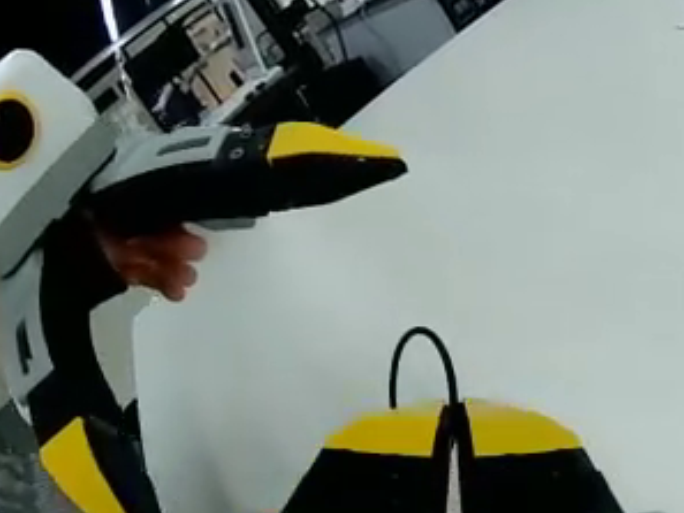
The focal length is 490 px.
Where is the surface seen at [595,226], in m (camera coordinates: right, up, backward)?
(0.134, 0.013, -0.235)

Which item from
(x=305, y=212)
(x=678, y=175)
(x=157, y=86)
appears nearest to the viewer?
(x=678, y=175)

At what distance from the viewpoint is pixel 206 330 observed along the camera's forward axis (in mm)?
448

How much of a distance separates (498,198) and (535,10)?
0.456m

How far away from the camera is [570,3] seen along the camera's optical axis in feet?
1.754

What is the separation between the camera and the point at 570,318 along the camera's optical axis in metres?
0.207

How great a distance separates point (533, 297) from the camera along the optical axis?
0.758ft

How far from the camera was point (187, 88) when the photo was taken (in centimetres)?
374.7

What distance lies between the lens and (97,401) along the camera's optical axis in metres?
0.151

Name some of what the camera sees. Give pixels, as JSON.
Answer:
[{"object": "ring", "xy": [422, 332]}]

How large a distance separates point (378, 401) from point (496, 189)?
0.558 feet

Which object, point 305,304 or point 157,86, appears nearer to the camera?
point 305,304

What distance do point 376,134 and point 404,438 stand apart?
519mm

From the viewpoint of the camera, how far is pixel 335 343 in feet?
1.015

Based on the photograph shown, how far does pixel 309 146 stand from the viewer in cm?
16.7

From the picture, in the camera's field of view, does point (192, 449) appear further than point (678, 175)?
Yes

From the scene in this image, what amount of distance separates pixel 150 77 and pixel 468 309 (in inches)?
151.89

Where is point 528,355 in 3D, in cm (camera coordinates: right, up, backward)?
(8.2, -4.7, -20.8)
